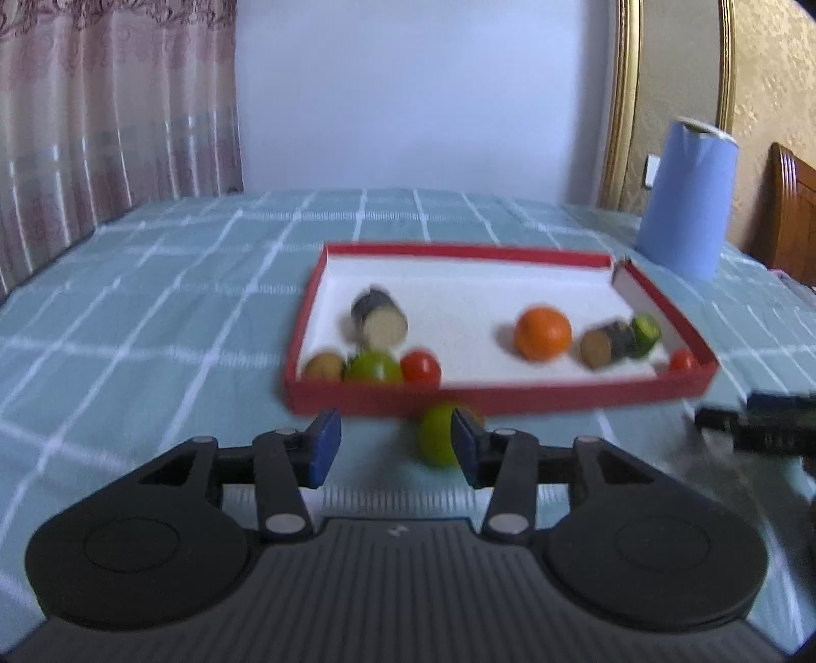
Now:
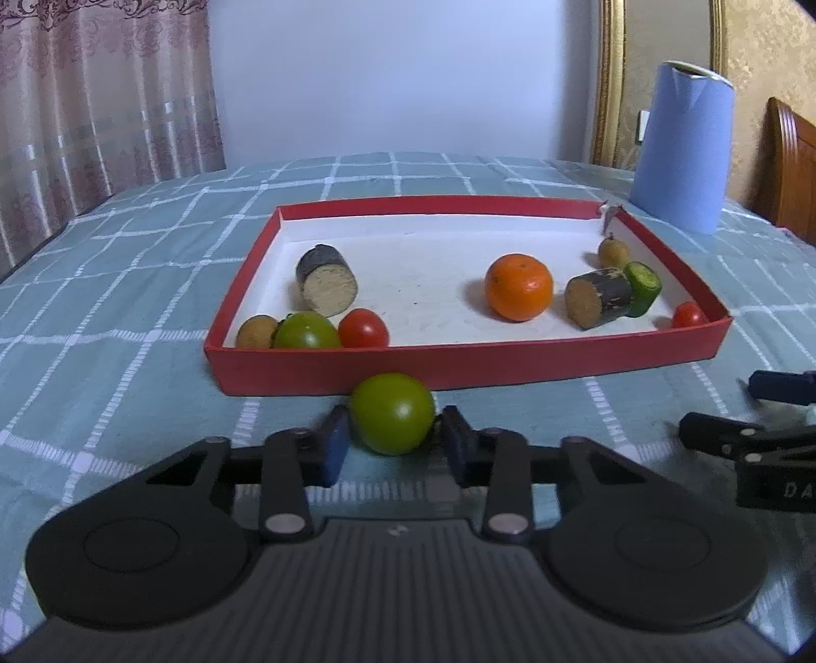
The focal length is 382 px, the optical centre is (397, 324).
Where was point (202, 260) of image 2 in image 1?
[248, 288]
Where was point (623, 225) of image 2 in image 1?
[630, 276]
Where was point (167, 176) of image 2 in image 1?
[186, 191]
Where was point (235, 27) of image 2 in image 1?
[261, 48]
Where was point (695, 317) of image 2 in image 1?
[688, 361]
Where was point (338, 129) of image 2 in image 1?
[356, 158]
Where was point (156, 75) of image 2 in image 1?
[181, 88]
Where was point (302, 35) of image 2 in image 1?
[327, 62]
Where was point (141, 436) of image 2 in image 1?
hidden
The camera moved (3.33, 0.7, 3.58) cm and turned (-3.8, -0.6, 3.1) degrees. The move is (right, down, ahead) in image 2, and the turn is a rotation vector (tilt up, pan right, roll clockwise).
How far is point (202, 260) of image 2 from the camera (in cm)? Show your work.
Match in image 1: (248, 288)
Lens distortion: too large to triangulate
Estimated depth ≈ 30.1 cm
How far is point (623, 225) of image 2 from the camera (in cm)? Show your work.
Match in image 1: (630, 276)
Lens distortion: too large to triangulate
Estimated depth ≈ 30.5 cm
